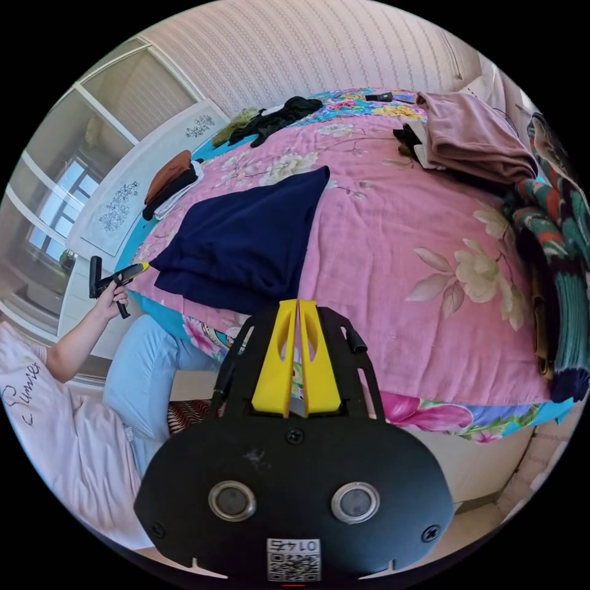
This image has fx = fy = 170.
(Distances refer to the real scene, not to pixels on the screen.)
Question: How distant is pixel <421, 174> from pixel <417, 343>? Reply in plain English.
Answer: Pixel <417, 343> and pixel <421, 174> sit about 30.8 cm from each other.

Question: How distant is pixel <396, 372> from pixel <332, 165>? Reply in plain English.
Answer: Pixel <332, 165> and pixel <396, 372> sit about 41.0 cm from each other.

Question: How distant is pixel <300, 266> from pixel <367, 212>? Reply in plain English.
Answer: Pixel <367, 212> and pixel <300, 266> sit about 13.5 cm from each other.

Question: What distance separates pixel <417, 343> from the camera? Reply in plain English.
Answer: Along the camera's viewing axis, pixel <417, 343> is 15.6 cm out.

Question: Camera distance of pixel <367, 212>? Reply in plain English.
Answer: In camera coordinates, pixel <367, 212> has a depth of 22.9 cm.

